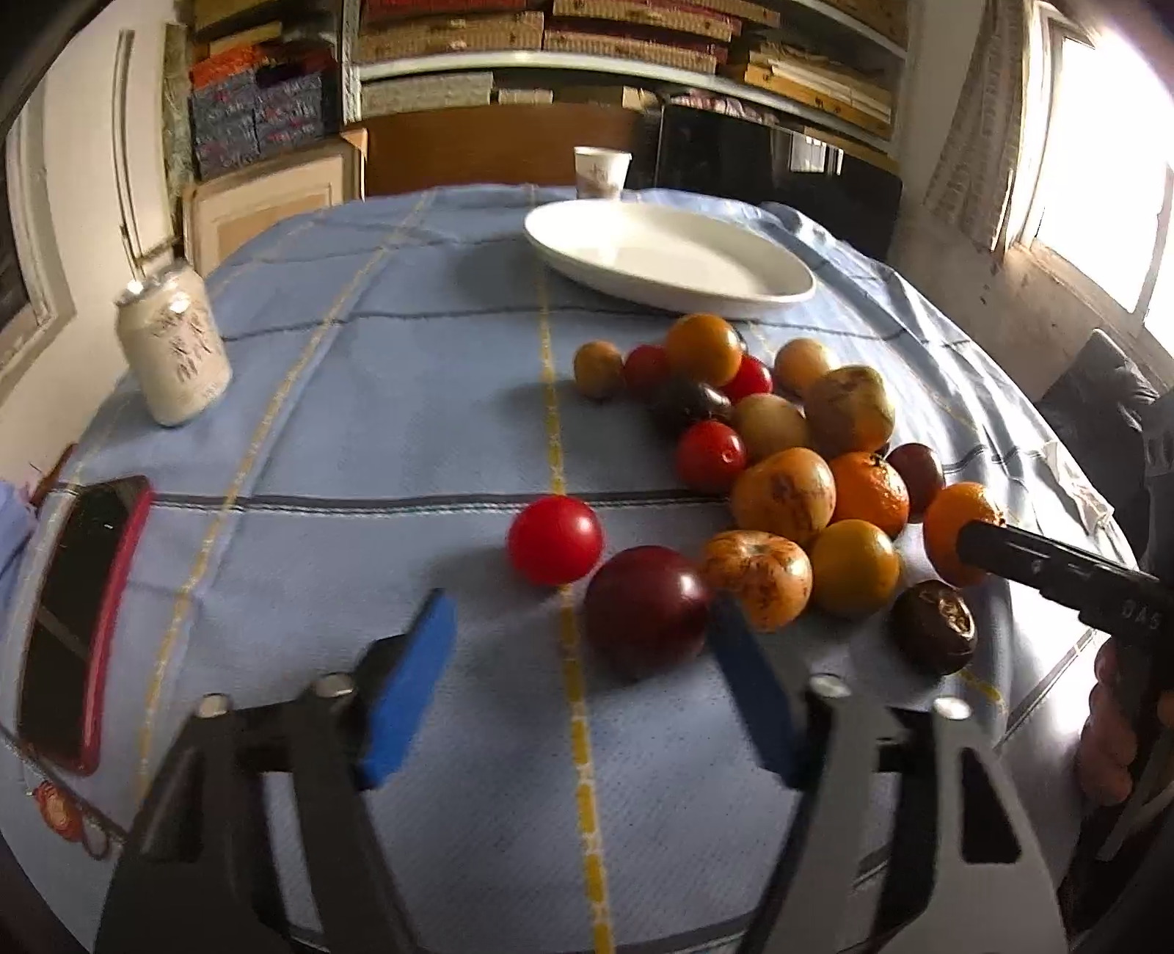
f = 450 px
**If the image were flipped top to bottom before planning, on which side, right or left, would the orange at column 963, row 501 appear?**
Right.

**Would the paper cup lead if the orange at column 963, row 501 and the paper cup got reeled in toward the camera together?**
No.

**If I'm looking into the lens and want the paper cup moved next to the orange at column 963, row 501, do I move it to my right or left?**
Left.

